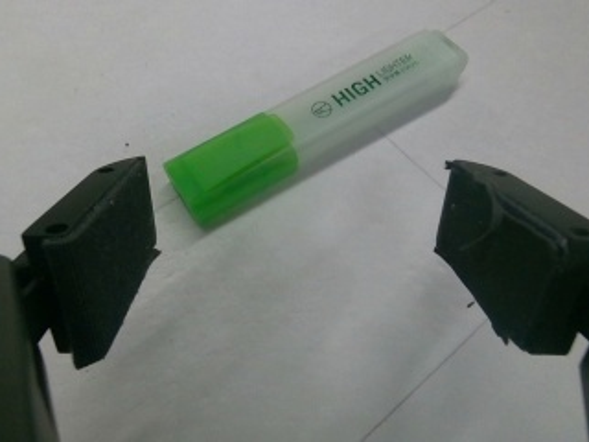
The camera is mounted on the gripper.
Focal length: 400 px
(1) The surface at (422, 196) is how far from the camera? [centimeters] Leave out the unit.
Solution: 14.1
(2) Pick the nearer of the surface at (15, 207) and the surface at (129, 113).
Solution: surface at (15, 207)
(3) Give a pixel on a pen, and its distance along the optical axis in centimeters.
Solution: (313, 126), 13.7 centimetres
